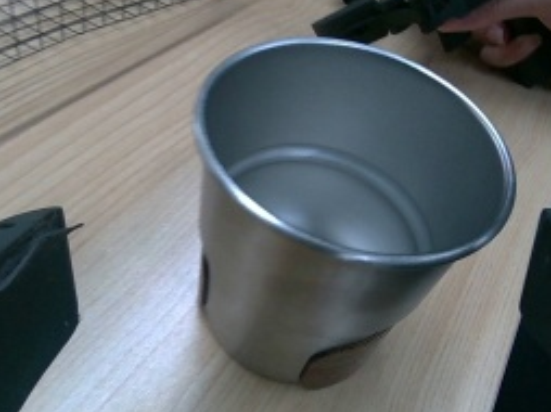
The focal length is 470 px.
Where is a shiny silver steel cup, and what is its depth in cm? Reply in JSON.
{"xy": [359, 178], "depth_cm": 15.7}
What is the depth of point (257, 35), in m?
0.290
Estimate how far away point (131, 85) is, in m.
0.241
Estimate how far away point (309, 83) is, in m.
0.145
